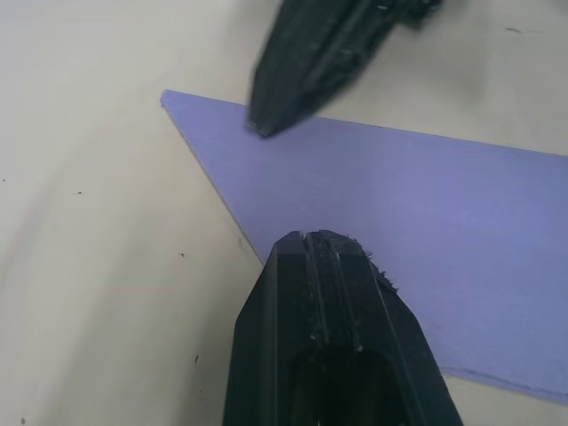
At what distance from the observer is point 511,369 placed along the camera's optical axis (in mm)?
89

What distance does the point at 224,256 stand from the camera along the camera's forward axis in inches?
4.48

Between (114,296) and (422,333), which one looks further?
(114,296)

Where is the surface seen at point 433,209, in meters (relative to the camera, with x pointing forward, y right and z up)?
(0.115, 0.049, 0.001)

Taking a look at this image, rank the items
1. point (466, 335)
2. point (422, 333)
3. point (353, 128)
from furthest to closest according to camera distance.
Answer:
point (353, 128) > point (466, 335) > point (422, 333)

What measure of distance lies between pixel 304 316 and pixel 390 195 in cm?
7.1

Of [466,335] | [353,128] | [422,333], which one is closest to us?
[422,333]

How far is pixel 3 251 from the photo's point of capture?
119mm

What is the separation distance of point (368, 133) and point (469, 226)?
0.048m

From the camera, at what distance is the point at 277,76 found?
0.373 feet

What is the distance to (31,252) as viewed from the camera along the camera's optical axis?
0.119 meters

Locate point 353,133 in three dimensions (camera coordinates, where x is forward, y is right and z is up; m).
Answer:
(0.130, 0.026, 0.029)

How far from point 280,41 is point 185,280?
3.26 inches

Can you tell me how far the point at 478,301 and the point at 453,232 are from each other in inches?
0.88

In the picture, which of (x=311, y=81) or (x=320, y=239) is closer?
(x=320, y=239)

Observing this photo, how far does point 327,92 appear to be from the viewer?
111 millimetres

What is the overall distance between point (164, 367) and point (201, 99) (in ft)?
0.327

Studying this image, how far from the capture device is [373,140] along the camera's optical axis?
0.421 ft

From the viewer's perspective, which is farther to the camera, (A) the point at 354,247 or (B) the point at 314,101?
(B) the point at 314,101

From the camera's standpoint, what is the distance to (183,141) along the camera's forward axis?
13.5cm

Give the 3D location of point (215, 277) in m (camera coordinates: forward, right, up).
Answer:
(0.110, -0.022, -0.020)

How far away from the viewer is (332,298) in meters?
0.063

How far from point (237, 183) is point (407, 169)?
0.197 ft
